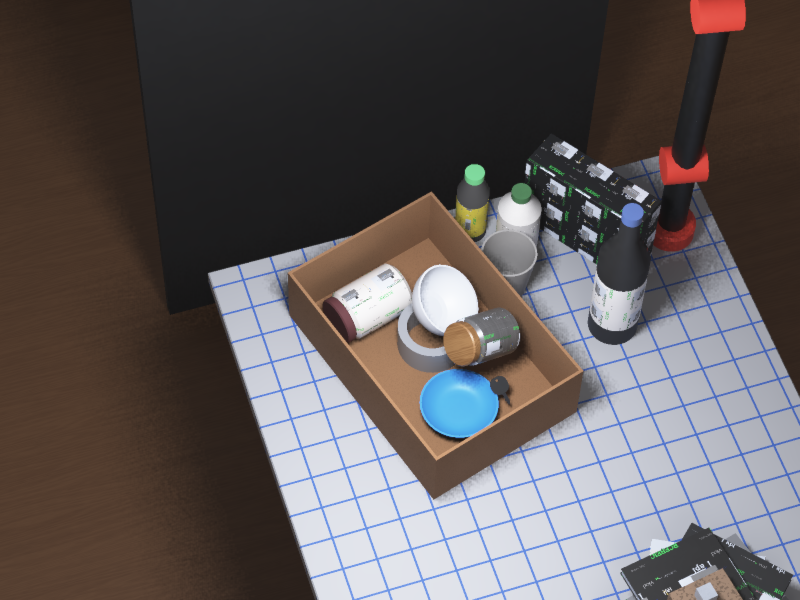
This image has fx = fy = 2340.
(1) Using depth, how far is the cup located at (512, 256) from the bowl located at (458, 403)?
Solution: About 0.26 metres.
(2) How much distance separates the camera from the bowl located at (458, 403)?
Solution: About 3.47 metres.
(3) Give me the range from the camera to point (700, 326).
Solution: About 3.56 metres.
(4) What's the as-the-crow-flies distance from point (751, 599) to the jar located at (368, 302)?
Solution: About 0.71 metres.
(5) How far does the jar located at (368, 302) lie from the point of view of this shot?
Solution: About 3.47 metres.
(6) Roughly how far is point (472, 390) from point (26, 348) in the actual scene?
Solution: About 1.12 metres.
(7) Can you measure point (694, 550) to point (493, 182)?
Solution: About 1.18 metres.
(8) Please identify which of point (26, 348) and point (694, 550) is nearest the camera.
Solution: Point (694, 550).
